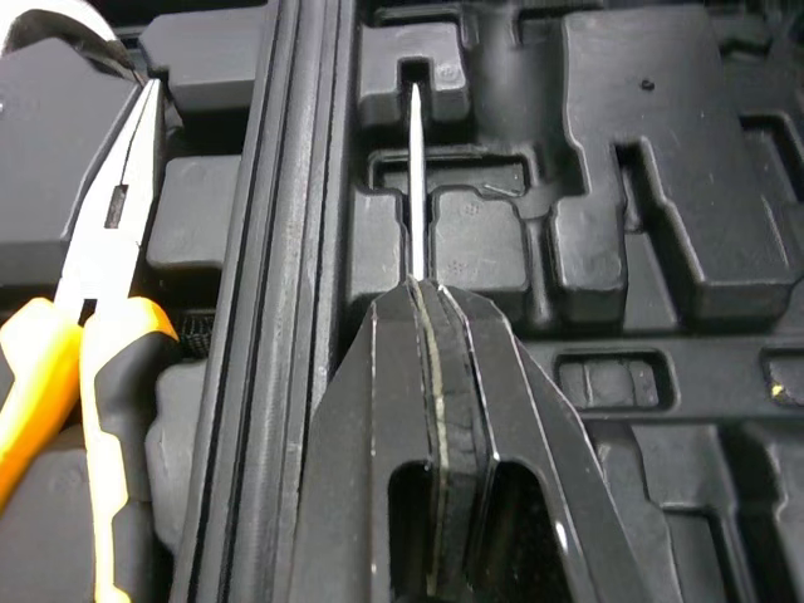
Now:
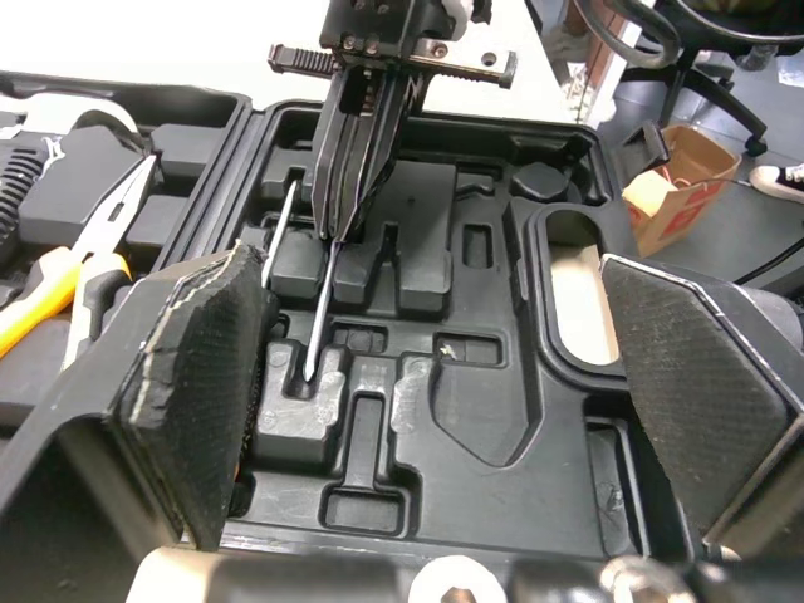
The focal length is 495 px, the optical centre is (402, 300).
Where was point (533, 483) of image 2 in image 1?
out of view
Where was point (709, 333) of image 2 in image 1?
moved
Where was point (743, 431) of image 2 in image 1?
on the gripper
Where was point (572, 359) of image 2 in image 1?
out of view
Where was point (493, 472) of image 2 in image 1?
out of view
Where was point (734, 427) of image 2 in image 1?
on the gripper
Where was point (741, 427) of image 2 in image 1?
on the gripper
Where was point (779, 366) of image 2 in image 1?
out of view
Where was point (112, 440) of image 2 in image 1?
on the gripper
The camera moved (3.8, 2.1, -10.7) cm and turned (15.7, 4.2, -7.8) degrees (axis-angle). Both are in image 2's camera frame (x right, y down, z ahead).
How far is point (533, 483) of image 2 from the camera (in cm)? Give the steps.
Same point in image 1: out of view, so can't triangulate
Depth by eye ≈ 17.0 cm
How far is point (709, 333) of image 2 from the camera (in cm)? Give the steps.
Same point in image 1: it moved, so can't triangulate
Depth by eye ≈ 6.8 cm
